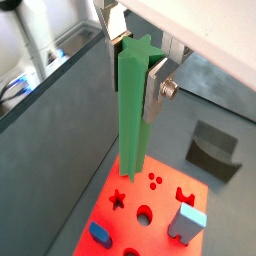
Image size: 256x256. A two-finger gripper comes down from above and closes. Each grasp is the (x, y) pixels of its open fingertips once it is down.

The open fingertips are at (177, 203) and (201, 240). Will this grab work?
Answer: Yes

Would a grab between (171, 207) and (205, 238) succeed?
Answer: Yes

